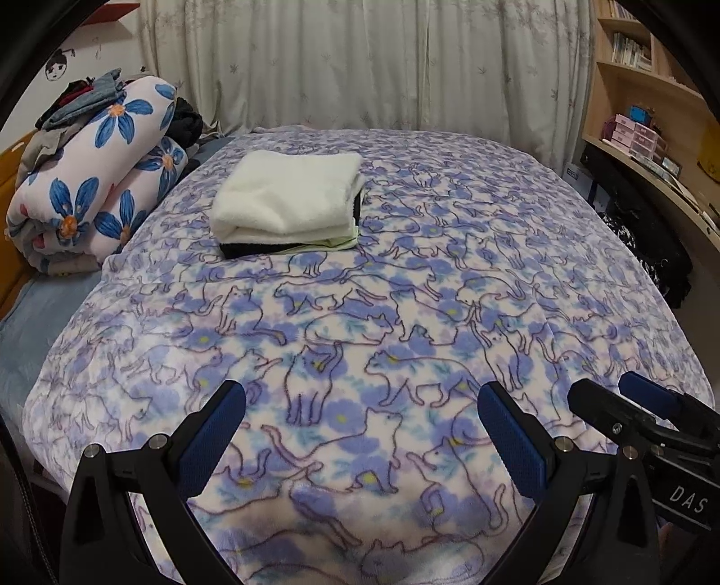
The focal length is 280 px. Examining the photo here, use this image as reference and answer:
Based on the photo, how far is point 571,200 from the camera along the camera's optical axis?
2.298 feet

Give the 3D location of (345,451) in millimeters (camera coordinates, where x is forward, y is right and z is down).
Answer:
(246, -12, 142)

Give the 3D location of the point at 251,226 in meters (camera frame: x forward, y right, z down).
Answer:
(0.451, -0.187, -0.139)

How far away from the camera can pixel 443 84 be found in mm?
986

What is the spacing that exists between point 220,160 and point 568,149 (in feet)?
5.510

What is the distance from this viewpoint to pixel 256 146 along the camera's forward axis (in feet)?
3.049

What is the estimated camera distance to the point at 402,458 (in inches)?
9.41

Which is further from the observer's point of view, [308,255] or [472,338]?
[308,255]

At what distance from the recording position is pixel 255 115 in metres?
1.134

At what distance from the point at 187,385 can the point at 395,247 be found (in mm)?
402

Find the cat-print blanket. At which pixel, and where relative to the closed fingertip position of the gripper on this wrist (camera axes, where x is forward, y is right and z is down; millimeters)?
(450,288), offset (294, 146, -62)

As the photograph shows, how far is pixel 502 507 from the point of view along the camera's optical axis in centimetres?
18.6

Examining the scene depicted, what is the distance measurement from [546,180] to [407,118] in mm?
756

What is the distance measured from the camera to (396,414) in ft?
0.917

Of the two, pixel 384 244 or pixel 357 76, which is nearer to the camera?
pixel 384 244

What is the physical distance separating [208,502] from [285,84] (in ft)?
5.110

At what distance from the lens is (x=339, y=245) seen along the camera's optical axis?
1.619 ft

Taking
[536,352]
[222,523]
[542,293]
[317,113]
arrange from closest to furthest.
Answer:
[222,523]
[536,352]
[542,293]
[317,113]
